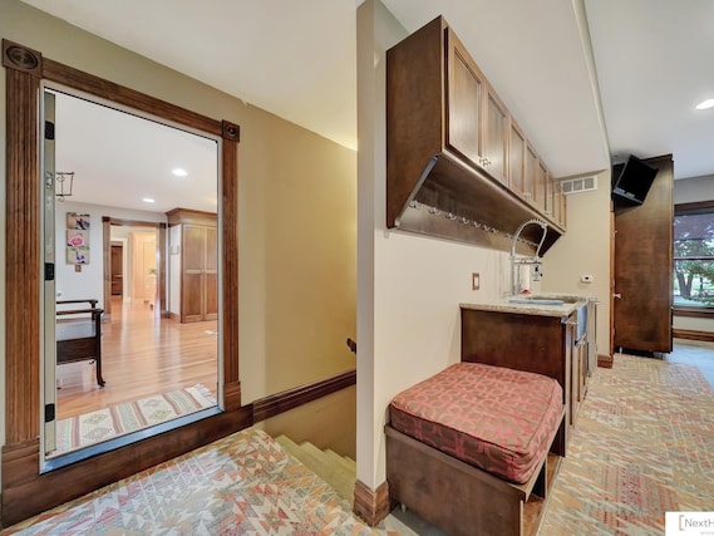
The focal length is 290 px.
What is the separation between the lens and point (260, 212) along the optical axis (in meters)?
2.31

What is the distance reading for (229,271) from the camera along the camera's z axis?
210cm

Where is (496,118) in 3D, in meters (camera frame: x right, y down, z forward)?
(0.87, -0.93, 1.83)

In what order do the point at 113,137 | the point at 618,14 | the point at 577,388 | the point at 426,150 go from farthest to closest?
the point at 113,137 → the point at 577,388 → the point at 618,14 → the point at 426,150

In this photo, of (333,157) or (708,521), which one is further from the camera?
(333,157)

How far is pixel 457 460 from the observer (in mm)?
1182

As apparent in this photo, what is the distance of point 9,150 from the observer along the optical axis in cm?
134

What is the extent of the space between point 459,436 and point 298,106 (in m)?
2.39

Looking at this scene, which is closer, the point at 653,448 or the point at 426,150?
the point at 426,150

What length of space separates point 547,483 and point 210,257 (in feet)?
21.4

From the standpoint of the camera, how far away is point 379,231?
138cm

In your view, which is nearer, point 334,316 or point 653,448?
point 653,448

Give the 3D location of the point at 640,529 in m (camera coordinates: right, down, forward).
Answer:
(1.24, 1.15, 1.29)

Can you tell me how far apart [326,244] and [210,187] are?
9.12 ft

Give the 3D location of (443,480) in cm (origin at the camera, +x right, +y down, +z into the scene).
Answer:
(36, 89, 123)

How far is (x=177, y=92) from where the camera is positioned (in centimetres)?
189

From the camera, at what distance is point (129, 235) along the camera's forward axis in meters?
8.36

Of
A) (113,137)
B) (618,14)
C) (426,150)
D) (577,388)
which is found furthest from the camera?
(113,137)

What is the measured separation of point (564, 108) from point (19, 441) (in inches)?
152

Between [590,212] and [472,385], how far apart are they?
3.39 metres

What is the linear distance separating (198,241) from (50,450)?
5.19 m

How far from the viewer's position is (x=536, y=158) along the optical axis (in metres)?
2.76

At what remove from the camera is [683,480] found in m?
1.59
